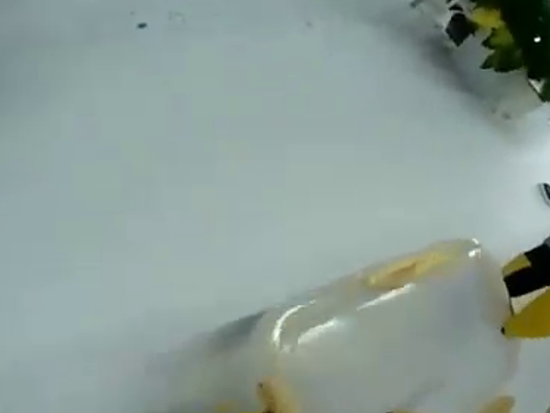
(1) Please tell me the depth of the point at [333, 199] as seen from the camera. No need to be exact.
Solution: Relative to the camera, the point at [333, 199] sits at a depth of 24 cm.
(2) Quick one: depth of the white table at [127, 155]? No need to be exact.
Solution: From the lens, the white table at [127, 155] is about 20 cm away.
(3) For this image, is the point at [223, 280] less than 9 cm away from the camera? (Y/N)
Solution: N
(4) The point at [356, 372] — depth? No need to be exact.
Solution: The point at [356, 372] appears at a camera distance of 17 cm.
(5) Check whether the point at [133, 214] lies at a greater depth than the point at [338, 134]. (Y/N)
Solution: N
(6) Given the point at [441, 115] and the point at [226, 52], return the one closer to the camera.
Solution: In the depth comparison of the point at [441, 115] and the point at [226, 52], the closer one is the point at [226, 52].
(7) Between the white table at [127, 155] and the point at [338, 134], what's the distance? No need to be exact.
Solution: Straight-line distance, the white table at [127, 155] to the point at [338, 134]: 18 cm.
